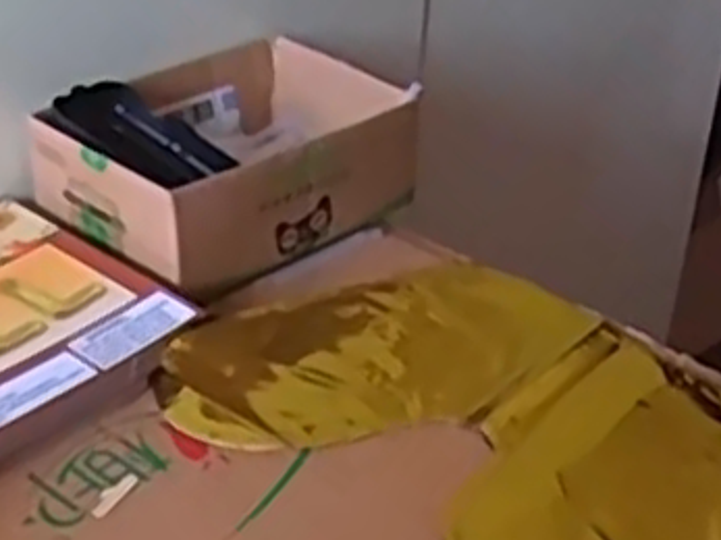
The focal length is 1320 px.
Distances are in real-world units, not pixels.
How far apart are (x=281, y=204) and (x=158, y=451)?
17.5 cm

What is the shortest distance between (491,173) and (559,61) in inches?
6.83

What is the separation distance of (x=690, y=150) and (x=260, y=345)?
3.737 ft

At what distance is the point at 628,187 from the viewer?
1730 mm

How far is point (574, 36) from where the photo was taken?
162.9 cm

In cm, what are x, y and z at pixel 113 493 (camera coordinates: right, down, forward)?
(-10.8, 9.8, 59.1)

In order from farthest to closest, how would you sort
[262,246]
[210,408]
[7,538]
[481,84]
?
[481,84] > [262,246] > [210,408] > [7,538]

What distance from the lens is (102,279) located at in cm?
69.0

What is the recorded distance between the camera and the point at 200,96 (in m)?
0.83

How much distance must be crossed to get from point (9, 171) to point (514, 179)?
40.35 inches

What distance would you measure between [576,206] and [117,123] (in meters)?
1.07

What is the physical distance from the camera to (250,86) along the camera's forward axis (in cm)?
85.1

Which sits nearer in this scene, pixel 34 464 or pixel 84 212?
pixel 34 464

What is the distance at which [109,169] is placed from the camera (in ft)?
2.31

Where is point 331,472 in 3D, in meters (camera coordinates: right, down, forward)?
(-0.013, 0.093, 0.609)

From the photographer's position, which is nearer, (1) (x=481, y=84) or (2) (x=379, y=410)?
(2) (x=379, y=410)

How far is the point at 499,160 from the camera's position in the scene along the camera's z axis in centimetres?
171.0

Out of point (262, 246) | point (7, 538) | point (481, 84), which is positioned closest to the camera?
point (7, 538)

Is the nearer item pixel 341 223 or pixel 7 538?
pixel 7 538

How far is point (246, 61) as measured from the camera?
844mm

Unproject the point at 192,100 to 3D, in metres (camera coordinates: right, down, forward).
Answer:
(-0.103, -0.104, 0.827)

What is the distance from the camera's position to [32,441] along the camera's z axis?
2.012 ft

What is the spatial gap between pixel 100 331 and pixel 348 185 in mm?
179
